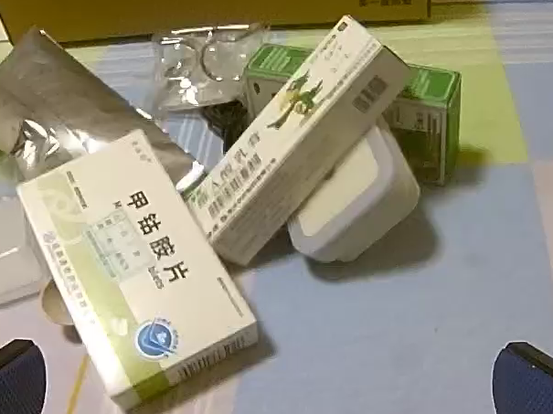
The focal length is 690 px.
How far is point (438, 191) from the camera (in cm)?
36.3
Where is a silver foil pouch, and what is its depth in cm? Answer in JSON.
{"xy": [62, 105], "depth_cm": 38.7}
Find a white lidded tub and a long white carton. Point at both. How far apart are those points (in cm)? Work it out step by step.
White lidded tub: pixel (355, 210), depth: about 31.0 cm
Long white carton: pixel (304, 137), depth: about 31.6 cm
Gap in the image plane: about 4.0 cm
Depth gap = 31.6 - 31.0 = 0.6 cm
Total distance = sqrt(gap in the image plane^2 + depth gap^2) = sqrt(4.0^2 + 0.6^2) = 4.0 cm
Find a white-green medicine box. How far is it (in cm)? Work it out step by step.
Position in the image: (140, 270)
Edge pixels: (64, 303), (203, 234)
Size in pixels = sqrt((203 - 64)^2 + (303 - 234)^2) = 155 px
True size: about 7.2 cm
Distance = focal length * true size / size in pixels = 690 * 7.2 / 155 = 32.1 cm
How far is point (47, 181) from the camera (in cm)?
33.5
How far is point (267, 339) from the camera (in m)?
0.315
